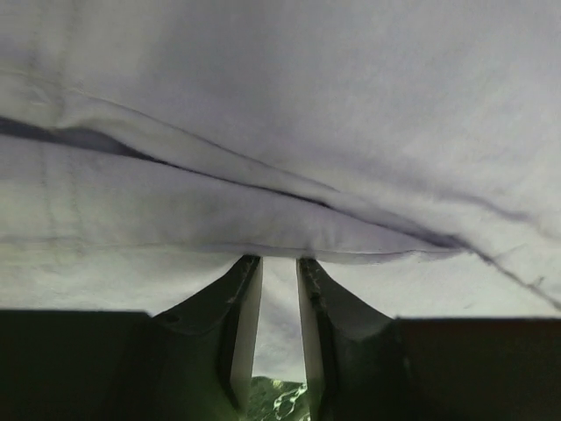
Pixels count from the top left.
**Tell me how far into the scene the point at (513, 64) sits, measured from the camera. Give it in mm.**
Roughly 125mm from the viewpoint.

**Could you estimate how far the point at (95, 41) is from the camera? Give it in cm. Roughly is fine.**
I'd estimate 9cm.

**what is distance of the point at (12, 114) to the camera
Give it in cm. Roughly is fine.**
Its depth is about 10cm.

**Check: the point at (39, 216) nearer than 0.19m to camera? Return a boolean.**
True

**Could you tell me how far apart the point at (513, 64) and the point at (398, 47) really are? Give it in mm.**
roughly 48mm

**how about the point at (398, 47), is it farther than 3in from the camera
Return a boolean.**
True

